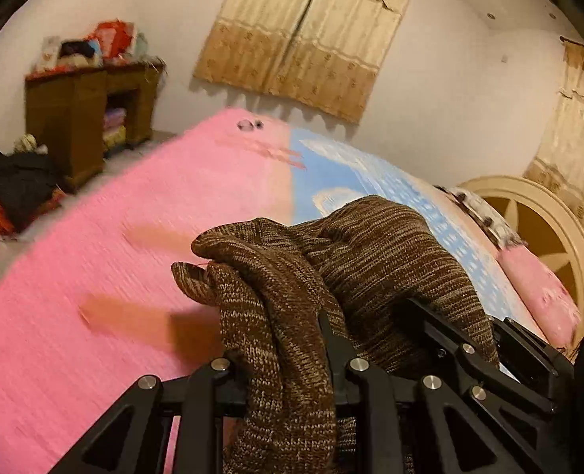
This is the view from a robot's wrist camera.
pixel (x=235, y=64) depth estimate = 1.60 metres
pixel (x=235, y=64)–pixel (x=342, y=102) distance = 0.96 metres
pixel (x=178, y=140) z-depth = 0.57 metres
closest to lens, pixel (x=342, y=102) or pixel (x=420, y=172) = Pixel (x=342, y=102)
distance from camera to pixel (x=266, y=91) = 1.76 metres
pixel (x=393, y=234) depth (from camera) = 0.16 metres
depth at pixel (x=411, y=387) = 0.07 metres
measured distance pixel (x=393, y=234) to pixel (x=266, y=91) = 2.02 metres
